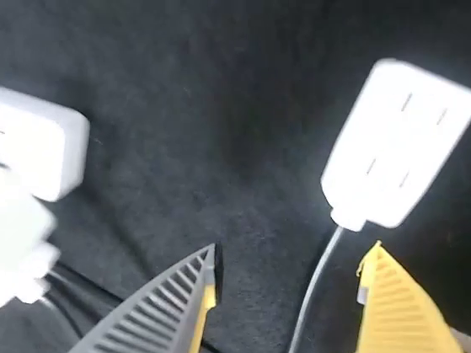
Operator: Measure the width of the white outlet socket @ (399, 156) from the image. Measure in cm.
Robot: 3.2 cm.
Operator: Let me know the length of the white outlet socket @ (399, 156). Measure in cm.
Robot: 5.5 cm.
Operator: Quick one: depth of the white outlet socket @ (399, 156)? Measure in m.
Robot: 0.118 m.
